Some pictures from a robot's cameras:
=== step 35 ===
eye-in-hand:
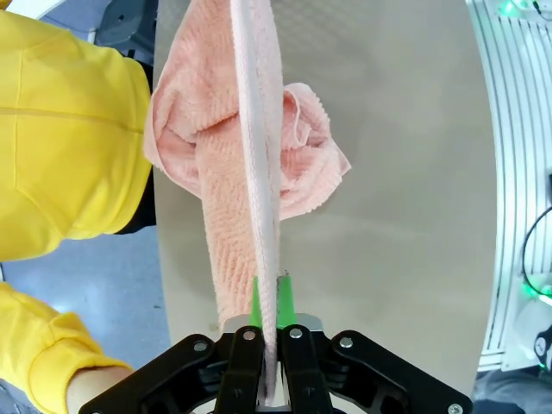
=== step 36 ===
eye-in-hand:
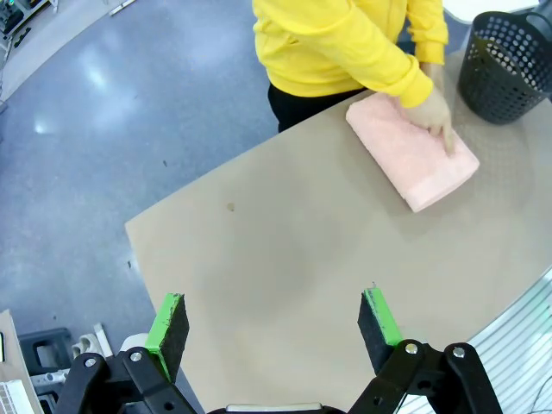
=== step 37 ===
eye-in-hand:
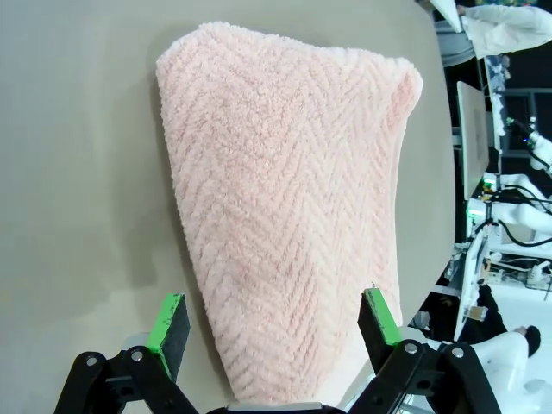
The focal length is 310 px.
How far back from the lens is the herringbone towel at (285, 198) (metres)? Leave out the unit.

0.167

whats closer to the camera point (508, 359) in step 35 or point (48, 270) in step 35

point (508, 359) in step 35

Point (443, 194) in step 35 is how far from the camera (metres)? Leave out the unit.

0.438

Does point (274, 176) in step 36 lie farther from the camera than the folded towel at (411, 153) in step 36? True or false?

True.

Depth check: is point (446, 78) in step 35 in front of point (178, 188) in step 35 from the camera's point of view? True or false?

True.

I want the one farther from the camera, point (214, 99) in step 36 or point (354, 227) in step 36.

point (214, 99) in step 36

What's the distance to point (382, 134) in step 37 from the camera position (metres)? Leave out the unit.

0.218

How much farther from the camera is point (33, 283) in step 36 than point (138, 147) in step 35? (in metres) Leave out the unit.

1.200

